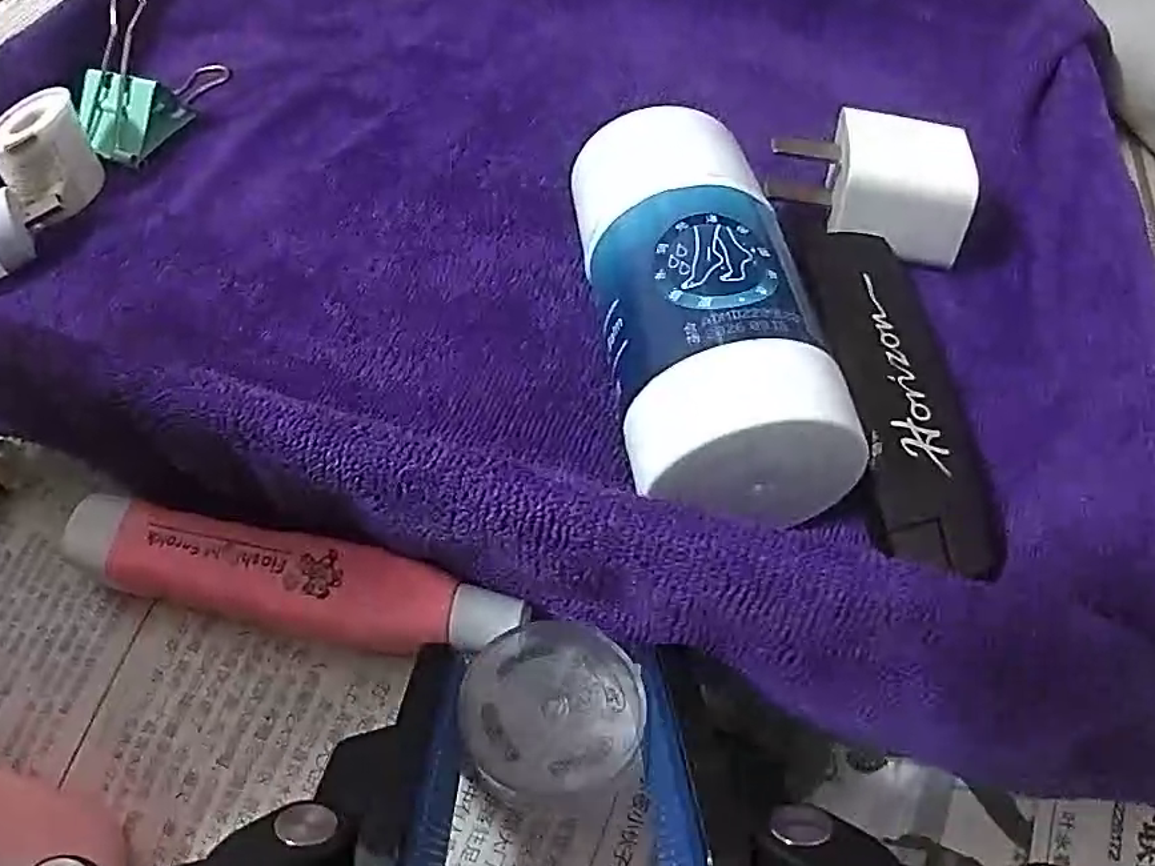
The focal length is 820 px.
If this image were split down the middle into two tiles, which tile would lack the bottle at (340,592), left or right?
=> right
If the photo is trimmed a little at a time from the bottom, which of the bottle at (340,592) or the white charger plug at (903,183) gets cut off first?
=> the bottle
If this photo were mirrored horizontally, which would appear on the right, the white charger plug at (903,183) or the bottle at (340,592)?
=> the bottle
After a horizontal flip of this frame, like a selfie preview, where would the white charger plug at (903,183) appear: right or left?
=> left
